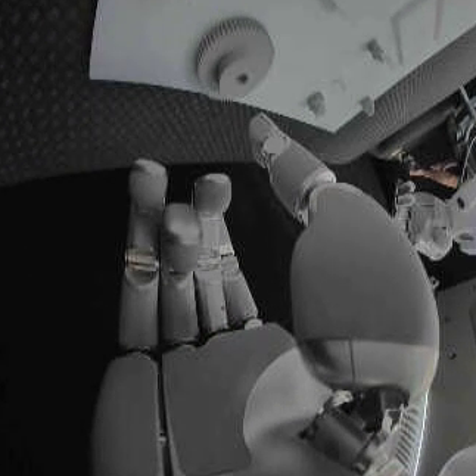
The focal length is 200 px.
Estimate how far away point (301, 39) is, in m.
0.143
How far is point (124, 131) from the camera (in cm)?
14.7
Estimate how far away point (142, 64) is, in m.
0.104
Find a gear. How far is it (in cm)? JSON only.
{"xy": [232, 55], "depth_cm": 11.5}
